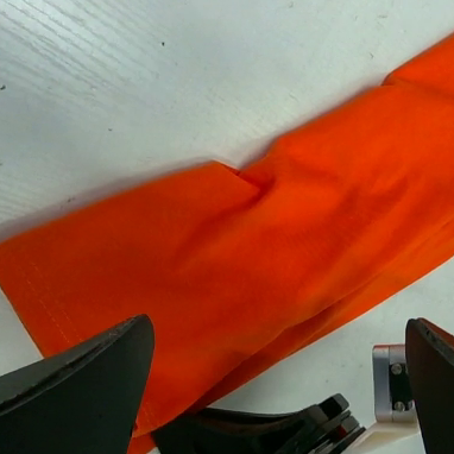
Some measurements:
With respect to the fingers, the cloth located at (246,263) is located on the left.
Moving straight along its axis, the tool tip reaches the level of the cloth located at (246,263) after 10.6 cm.
